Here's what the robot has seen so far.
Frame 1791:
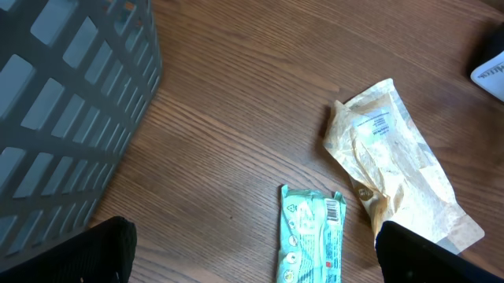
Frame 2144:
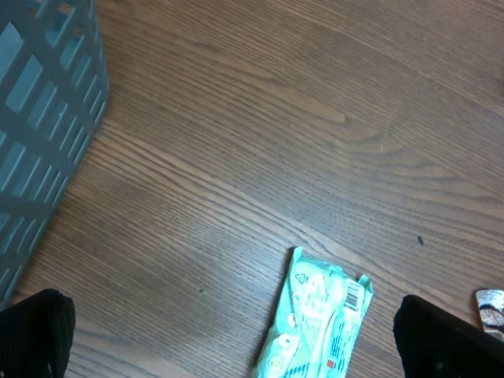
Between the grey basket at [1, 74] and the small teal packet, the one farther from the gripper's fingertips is the small teal packet.
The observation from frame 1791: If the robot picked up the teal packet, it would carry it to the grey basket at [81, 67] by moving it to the left in the frame.
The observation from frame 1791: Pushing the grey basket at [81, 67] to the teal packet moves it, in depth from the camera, farther
